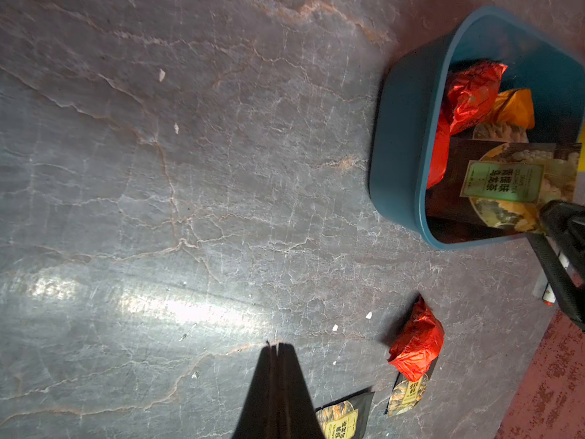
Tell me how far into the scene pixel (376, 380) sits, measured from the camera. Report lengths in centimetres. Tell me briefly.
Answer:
About 32.9cm.
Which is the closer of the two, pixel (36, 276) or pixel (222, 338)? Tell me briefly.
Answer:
Pixel (36, 276) is in front.
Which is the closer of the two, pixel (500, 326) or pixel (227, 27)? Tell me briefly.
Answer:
Pixel (227, 27) is closer to the camera.
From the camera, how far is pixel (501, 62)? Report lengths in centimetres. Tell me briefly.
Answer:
Roughly 24.3cm.
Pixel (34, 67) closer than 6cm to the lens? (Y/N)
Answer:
N
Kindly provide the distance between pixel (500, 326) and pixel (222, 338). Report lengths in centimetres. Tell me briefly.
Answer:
Around 52.8cm, point to point.
